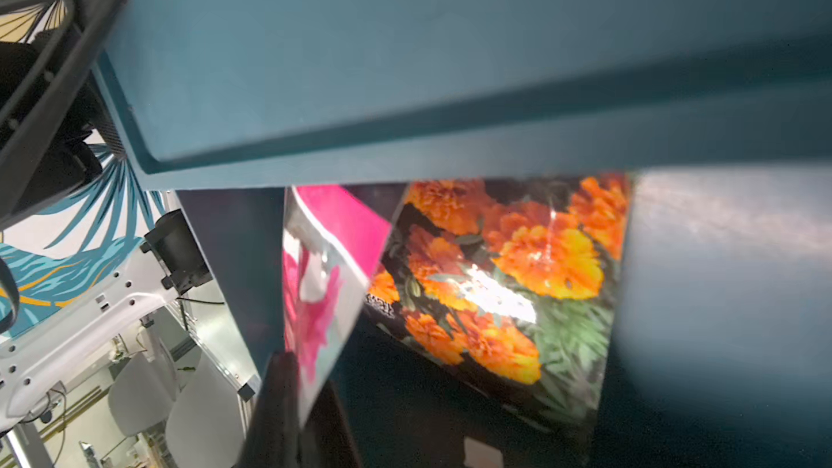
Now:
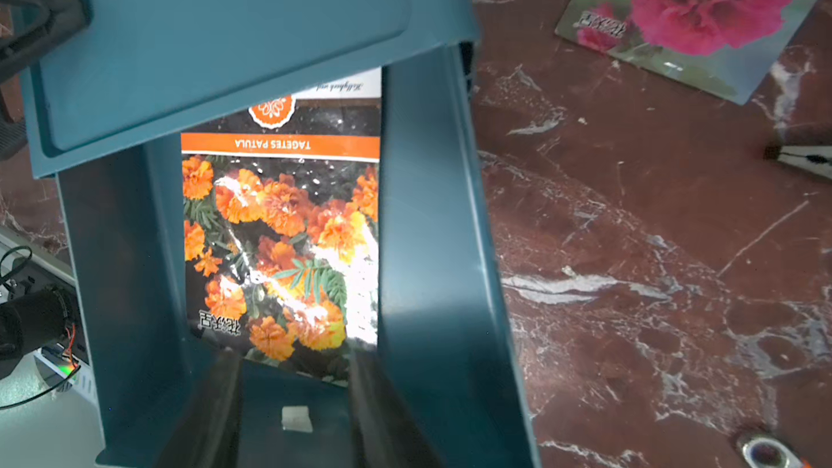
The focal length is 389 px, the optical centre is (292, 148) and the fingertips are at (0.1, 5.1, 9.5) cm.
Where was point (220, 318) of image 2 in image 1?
[370, 294]
